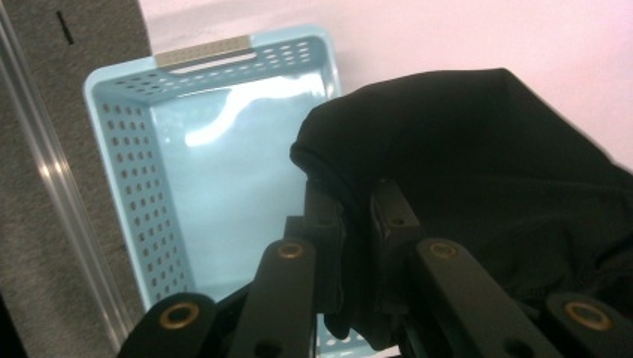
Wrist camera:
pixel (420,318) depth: 7.2cm
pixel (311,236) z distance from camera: 8.0cm
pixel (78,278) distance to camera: 105.9cm
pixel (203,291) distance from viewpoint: 37.2cm
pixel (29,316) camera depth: 107.6cm
